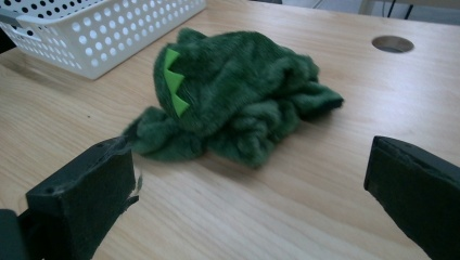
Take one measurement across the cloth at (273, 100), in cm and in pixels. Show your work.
Actual span ~ 16.3 cm
Endpoints: (157, 92), (340, 105)
Span in pixels = sqrt((340 - 157)**2 + (105 - 92)**2) = 183 px
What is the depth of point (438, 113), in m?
0.22
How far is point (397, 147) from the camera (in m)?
0.07
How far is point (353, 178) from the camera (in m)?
0.19
